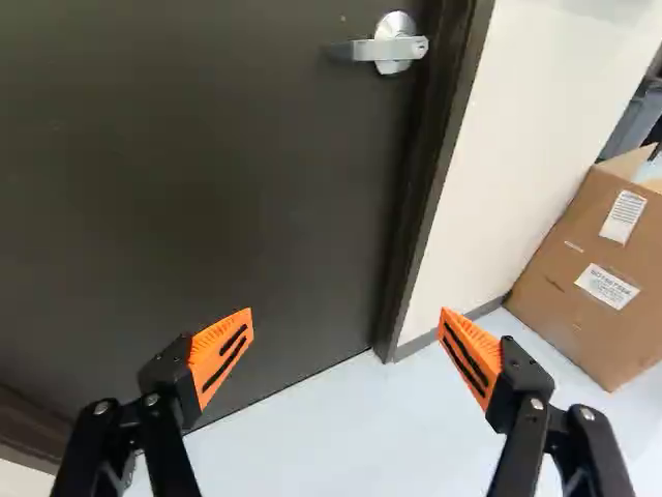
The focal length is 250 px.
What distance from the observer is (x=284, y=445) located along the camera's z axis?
800mm

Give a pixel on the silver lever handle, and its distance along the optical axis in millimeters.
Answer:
(393, 42), 340 millimeters

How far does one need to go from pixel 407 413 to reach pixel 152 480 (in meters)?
0.97

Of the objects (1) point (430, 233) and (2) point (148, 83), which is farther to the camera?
(1) point (430, 233)

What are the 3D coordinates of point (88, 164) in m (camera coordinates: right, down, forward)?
(-0.336, -0.125, 0.319)

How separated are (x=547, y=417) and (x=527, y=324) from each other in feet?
4.13

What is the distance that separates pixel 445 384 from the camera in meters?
0.93

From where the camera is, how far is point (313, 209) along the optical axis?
0.51 m

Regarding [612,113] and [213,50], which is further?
[612,113]

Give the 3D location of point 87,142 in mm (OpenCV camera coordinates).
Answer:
(-326, -148, 307)

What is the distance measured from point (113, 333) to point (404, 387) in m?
0.90

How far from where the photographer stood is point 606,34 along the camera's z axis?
0.46m

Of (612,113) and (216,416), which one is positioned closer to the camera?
(612,113)

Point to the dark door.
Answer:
(206, 186)

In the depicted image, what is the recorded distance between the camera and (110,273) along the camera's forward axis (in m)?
0.41

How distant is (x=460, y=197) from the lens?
56.7 cm

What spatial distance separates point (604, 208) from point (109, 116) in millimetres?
1182

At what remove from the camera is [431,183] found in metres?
0.51

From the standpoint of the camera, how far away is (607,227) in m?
0.74
